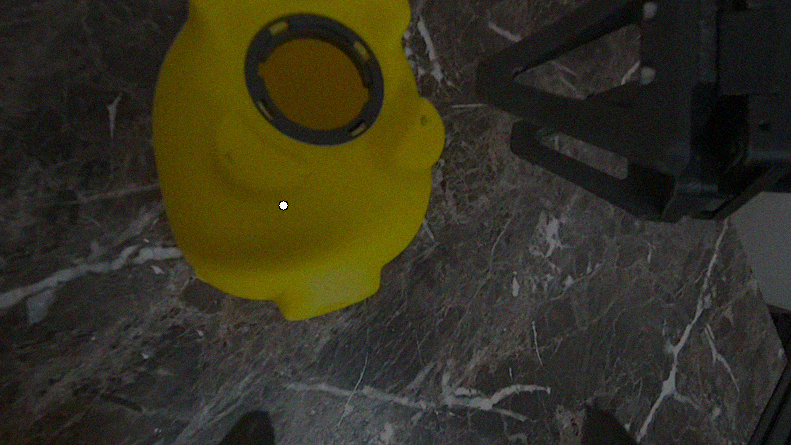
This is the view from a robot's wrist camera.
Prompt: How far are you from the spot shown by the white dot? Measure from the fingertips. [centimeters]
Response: 8 cm

